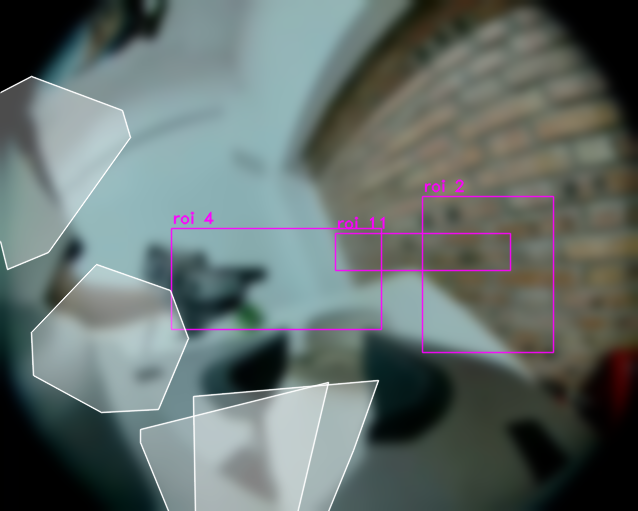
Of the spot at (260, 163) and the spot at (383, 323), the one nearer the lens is the spot at (383, 323).
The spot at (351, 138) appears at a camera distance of 18.7 inches.
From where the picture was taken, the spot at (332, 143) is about 22.3 inches away.
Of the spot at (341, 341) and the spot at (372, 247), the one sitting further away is the spot at (372, 247).
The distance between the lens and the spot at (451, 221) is 12.4 inches.
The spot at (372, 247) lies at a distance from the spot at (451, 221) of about 12.8 inches.
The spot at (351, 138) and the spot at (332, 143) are 4.7 inches apart.
